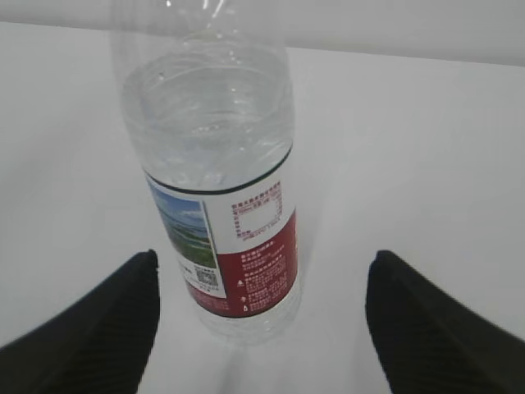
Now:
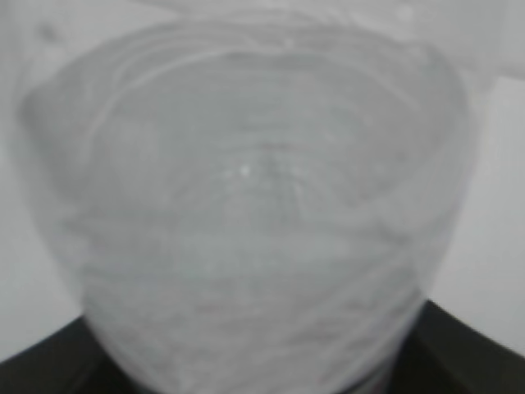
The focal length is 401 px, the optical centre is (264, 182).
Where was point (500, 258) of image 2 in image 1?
[372, 178]
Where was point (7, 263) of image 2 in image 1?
[17, 244]
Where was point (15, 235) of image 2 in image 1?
[17, 224]
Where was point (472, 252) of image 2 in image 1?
[353, 178]
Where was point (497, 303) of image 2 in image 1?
[369, 206]
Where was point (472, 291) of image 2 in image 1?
[353, 202]
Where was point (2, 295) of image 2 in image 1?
[20, 264]
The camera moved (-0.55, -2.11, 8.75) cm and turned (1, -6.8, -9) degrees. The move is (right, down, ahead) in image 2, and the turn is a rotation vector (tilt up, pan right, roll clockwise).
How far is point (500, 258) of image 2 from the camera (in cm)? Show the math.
Same point in image 1: (372, 178)
Lens distortion: small
With the camera's turn undone = (372, 178) rotated by (-1, 6.8, 9) degrees = (424, 206)
Shift in x = 424 - 500 = -76 px
Pixels from centre = 424 - 264 = 160 px
Depth = (focal length * move right - pixels from centre * move ahead) / shift = (401 * (-0.55) - 160 * 8.75) / (-76) = (-220.55 - 1400) / (-76) = -1620.55 / (-76) = 21.3 cm
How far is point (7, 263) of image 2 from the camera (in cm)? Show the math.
Same point in image 1: (17, 244)
Lens distortion: small
With the camera's turn undone = (17, 244) rotated by (-1, 6.8, 9) degrees = (71, 214)
Shift in x = 71 - 7 = 64 px
Pixels from centre = 71 - 264 = -193 px
Depth = (focal length * move right - pixels from centre * move ahead) / shift = (401 * (-0.55) - (-193) * 8.75) / 64 = (-220.55 - (-1688.75)) / 64 = 1468.2 / 64 = 22.9 cm
